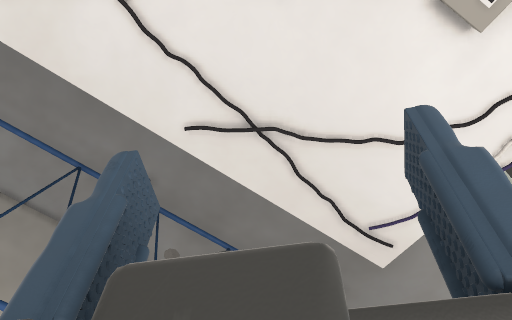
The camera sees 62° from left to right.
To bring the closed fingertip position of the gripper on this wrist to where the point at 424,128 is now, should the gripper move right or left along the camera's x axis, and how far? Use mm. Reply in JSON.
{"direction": "right", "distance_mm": 46}

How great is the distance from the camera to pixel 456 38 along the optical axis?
640 mm

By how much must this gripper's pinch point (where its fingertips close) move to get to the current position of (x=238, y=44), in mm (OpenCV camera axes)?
(-33, -181, 506)

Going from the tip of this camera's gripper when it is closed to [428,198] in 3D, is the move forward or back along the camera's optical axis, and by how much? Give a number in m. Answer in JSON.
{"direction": "back", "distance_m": 0.031}

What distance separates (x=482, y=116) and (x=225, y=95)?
422 millimetres

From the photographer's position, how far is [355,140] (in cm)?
73.3

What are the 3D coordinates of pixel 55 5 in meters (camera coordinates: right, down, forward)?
(-0.306, -0.236, 0.651)

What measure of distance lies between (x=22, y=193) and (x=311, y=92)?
1550mm

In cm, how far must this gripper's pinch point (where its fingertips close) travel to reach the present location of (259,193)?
65.3

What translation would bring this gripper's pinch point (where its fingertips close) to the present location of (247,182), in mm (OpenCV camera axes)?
(-22, 42, 638)

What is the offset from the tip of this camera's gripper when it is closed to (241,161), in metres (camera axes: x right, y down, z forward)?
(-0.032, 0.002, 0.616)

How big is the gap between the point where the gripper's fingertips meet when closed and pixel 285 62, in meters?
0.541

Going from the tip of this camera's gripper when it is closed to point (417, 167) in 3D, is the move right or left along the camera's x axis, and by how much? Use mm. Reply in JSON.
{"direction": "right", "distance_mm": 46}

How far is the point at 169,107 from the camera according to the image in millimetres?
727

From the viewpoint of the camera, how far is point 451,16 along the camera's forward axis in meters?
0.624

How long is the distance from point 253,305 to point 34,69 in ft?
5.516

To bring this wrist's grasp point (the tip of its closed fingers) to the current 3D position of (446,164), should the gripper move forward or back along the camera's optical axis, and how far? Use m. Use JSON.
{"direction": "back", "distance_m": 0.044}

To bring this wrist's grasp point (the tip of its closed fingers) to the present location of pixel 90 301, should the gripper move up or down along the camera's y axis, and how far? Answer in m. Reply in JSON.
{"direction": "down", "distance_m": 0.036}

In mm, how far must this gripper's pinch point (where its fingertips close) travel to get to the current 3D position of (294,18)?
529

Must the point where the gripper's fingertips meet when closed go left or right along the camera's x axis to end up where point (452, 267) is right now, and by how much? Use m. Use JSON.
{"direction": "right", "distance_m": 0.046}
